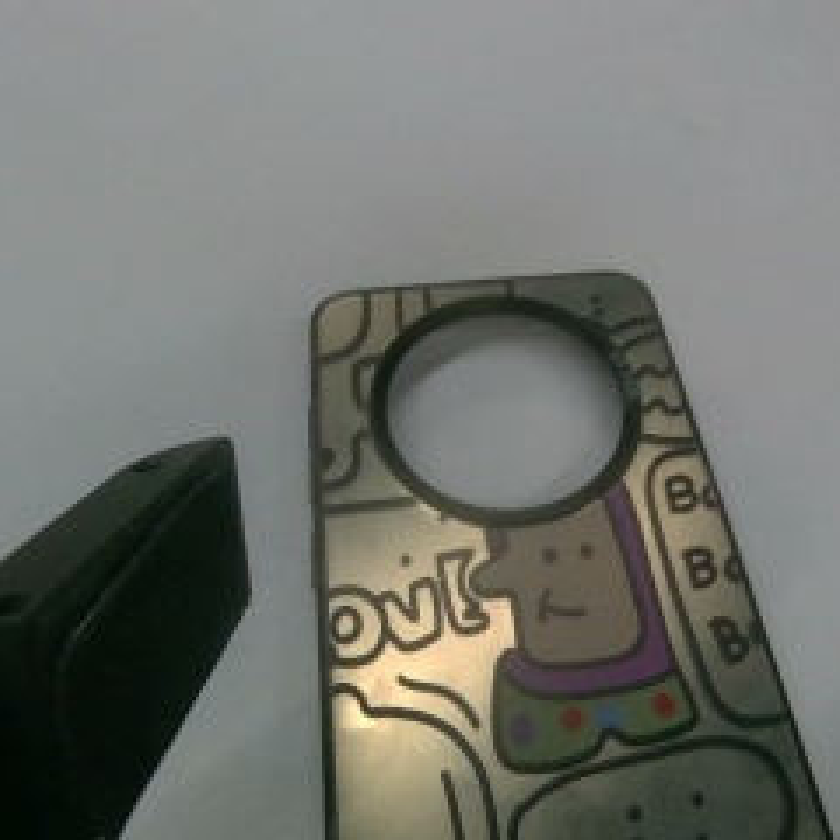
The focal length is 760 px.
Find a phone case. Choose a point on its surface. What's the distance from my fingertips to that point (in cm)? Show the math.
Where the fingertips would meet: at (581, 463), depth ~ 11.2 cm
Phone case: at (554, 691), depth ~ 12.9 cm
Forward = object depth - fingertip depth = 12.9 - 11.2 = 1.7 cm
Right of the fingertips ~ -0.3 cm
Down from the fingertips ~ 4.0 cm
Distance = sqrt(forward**2 + right**2 + down**2) = sqrt(1.7**2 + (-0.3)**2 + 4.0**2) = 4.4 cm
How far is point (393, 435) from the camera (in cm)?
16.6
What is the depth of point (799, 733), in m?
0.13
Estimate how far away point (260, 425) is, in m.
0.17
